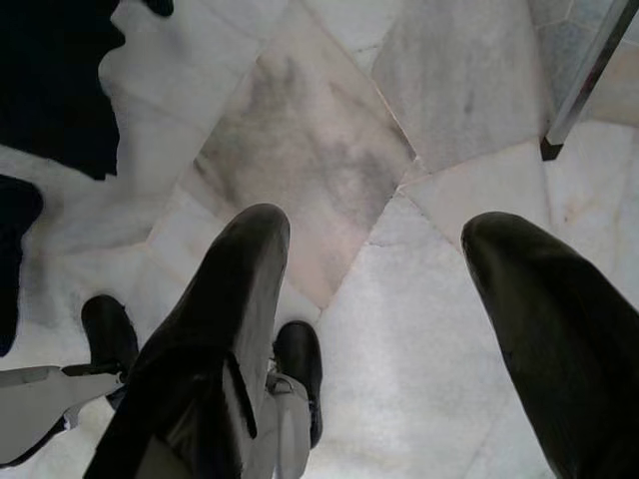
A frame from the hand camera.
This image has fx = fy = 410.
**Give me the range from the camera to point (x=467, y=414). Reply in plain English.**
Point (x=467, y=414) sits about 62.2cm away.

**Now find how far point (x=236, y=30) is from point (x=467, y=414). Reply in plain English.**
That's roughly 71.2cm.

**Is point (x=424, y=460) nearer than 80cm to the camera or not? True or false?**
True.

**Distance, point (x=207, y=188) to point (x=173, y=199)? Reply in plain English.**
They're about 5.7cm apart.

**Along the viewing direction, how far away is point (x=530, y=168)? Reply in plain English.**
The depth is 62.5cm.

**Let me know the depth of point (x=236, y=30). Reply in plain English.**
It's roughly 64.8cm from the lens.

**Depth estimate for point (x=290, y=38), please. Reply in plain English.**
Depth: 64.5cm.

